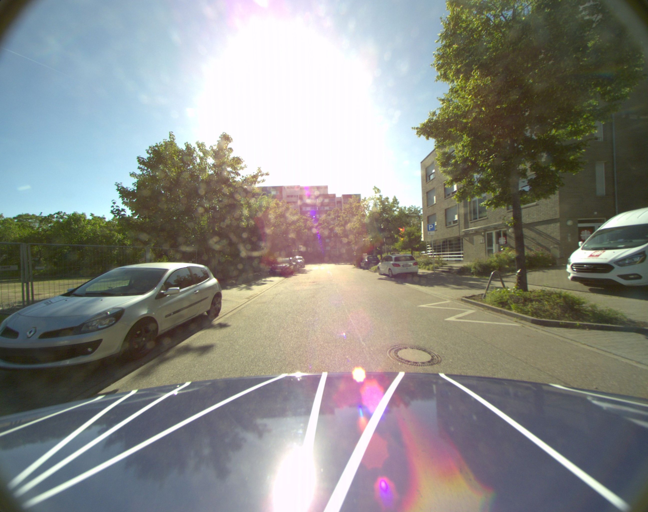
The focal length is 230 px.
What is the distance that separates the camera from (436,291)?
381 inches

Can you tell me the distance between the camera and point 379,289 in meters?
10.9

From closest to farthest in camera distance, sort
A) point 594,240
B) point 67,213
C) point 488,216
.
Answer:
point 594,240, point 488,216, point 67,213

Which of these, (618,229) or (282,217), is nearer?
(618,229)

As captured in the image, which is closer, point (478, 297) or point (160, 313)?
point (160, 313)

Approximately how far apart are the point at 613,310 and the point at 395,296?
5567 mm

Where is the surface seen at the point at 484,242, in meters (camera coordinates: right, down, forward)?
(12.30, -1.22, 17.59)

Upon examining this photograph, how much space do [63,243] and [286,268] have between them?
3448 cm

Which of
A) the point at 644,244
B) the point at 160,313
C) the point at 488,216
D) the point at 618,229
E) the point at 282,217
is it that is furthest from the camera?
the point at 282,217

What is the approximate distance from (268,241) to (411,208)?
53460 millimetres

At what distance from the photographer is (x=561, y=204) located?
1192cm

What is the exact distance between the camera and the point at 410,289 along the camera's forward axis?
1083cm

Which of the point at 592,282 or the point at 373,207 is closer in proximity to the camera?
the point at 592,282

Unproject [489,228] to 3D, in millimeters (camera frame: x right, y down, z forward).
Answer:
(12201, -2271, 16956)

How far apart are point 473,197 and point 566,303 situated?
3.91 metres

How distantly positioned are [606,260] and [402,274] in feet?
27.9

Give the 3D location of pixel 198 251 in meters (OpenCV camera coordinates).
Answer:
(-7.11, -0.38, 12.78)

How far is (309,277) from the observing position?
17.9 metres

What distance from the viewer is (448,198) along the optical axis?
22329 millimetres

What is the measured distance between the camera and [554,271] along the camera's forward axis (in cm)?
1118

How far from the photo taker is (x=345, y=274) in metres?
18.6

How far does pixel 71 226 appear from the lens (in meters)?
29.8

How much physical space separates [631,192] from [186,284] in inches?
822
